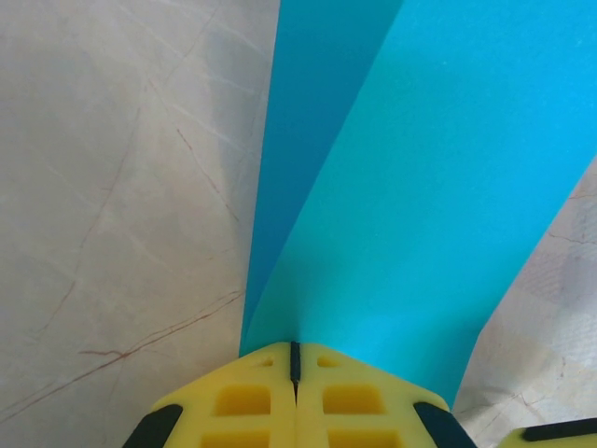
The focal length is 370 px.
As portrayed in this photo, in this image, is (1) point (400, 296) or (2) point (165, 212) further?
(1) point (400, 296)

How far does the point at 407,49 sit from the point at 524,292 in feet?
0.425

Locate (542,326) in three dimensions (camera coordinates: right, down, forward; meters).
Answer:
(0.124, 0.050, 0.180)

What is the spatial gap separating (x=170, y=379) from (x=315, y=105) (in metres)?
0.066

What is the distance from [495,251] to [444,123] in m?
0.058

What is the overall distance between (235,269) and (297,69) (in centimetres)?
4.4

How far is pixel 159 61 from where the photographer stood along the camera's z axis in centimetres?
6.3

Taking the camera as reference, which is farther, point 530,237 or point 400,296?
point 530,237

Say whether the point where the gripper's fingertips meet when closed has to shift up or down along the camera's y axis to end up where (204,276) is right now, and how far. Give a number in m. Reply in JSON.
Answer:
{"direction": "up", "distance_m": 0.024}

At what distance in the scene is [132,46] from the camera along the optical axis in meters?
0.060

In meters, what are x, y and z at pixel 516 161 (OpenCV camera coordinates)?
(0.072, -0.021, 0.118)

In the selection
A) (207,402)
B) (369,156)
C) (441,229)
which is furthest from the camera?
(441,229)

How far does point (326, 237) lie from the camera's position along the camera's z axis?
0.286ft

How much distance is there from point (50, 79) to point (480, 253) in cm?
12.6

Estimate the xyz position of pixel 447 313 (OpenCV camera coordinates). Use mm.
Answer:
(52, 30, 123)

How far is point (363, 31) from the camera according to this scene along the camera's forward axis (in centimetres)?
7.8

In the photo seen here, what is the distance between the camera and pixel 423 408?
0.061m

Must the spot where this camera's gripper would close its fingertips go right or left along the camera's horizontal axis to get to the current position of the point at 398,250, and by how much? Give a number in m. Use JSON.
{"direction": "right", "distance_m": 0.028}

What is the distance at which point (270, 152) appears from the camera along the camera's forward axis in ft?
0.254

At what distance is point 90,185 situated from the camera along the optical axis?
0.062 metres

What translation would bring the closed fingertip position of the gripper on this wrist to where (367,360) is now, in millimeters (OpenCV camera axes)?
(21, 4, 14)

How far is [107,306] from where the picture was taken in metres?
0.068

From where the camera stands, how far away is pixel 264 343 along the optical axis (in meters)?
0.088

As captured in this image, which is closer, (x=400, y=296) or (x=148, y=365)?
(x=148, y=365)

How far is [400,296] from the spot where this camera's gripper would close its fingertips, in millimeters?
36

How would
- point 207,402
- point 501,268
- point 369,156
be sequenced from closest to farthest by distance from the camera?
point 207,402 → point 369,156 → point 501,268
